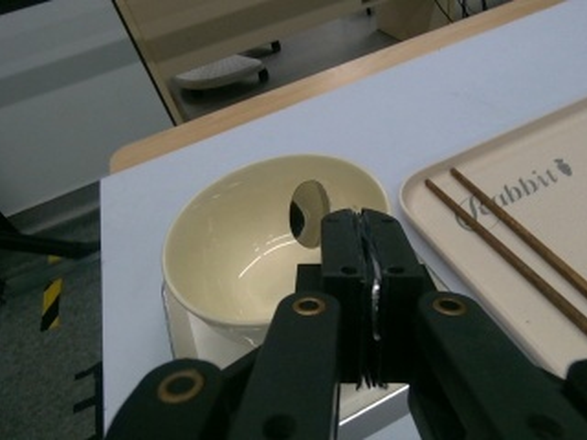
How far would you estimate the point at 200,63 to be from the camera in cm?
140.5

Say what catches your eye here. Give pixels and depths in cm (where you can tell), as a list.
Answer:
- bowl (239, 252): 25.7 cm
- spoon (310, 213)

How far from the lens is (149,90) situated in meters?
1.34

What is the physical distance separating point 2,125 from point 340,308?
4.965 ft

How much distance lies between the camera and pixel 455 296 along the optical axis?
0.07 meters

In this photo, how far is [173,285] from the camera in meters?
0.19

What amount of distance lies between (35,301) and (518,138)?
134.4 centimetres

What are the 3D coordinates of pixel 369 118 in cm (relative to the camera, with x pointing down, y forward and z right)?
(-9.9, 38.5, 7.5)

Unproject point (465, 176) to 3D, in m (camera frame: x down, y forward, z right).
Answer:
(-0.033, 0.295, 0.130)

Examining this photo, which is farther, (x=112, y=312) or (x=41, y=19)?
(x=41, y=19)

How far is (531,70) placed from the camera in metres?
0.38

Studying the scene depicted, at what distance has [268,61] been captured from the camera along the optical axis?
2.04m

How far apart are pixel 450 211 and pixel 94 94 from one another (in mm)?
1317

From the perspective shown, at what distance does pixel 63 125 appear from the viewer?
1.32 metres

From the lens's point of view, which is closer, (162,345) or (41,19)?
(162,345)

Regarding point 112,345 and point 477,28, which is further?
point 477,28

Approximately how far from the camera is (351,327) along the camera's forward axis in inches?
3.10

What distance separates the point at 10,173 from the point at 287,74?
1175 mm
